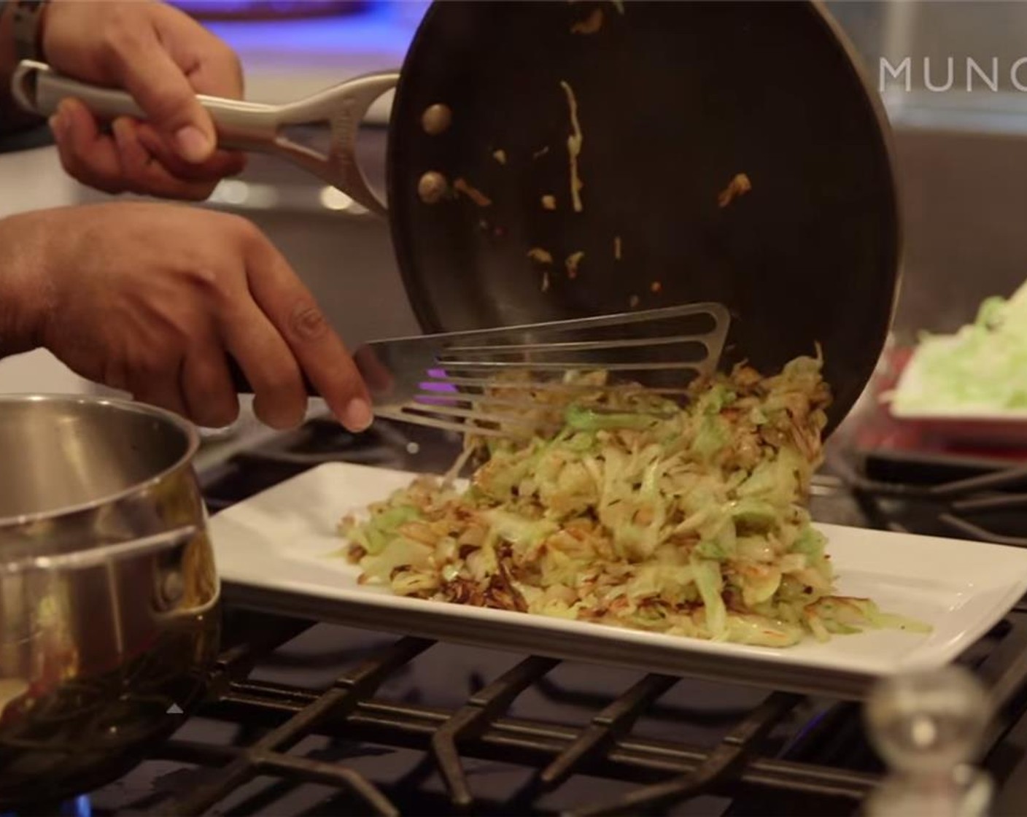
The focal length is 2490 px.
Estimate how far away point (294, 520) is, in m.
1.178
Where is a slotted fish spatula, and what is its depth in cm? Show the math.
Location: (536, 365)
Endpoints: (373, 389), (724, 337)
Apparent size = √((724 − 373)² + (389 − 337)²) = 355 px
Real size ≈ 16.0 cm
Depth = focal length × real size ÷ apparent size = 2490 × 16.0 ÷ 355 = 112.2 cm
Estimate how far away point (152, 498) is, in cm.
89.5
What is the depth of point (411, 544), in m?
1.100
